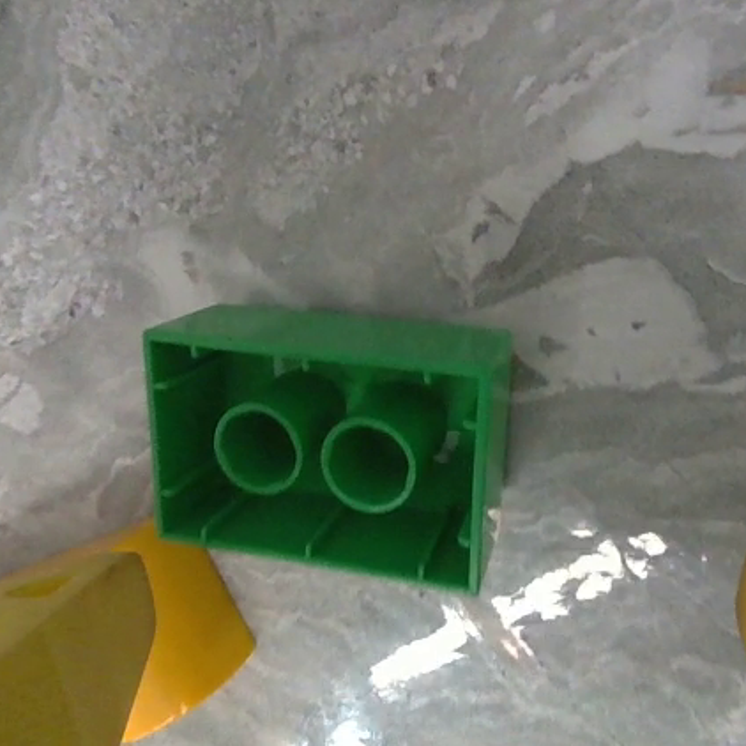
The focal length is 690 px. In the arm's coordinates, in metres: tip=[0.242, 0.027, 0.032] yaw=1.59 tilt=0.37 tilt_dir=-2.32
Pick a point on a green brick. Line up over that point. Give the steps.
Green brick: at (329, 448)
Going straight down, the gripper lands at: (455, 566)
Offset right in the picture: about -0.017 m
Offset up in the picture: about 0.017 m
Picture right, in the arm's axes = (cos(yaw), sin(yaw)) = (cos(1.59), sin(1.59)) = (-0.019, 1.000)
Picture up, in the arm's axes = (-sin(yaw), cos(yaw)) = (-1.000, -0.019)
Move = offset right * picture right + offset up * picture up = -0.017 * (-0.019, 1.000) + 0.017 * (-1.000, -0.019) = (-0.017, -0.017) m
Goal = tip + move = (0.242, 0.027) + (-0.017, -0.017) = (0.225, 0.010) m
Length of the move = sqrt((-0.017)^2 + (-0.017)^2) = 0.024 m
Already lined up (within 0.02 m)? 0.024 >= 0.02, so no
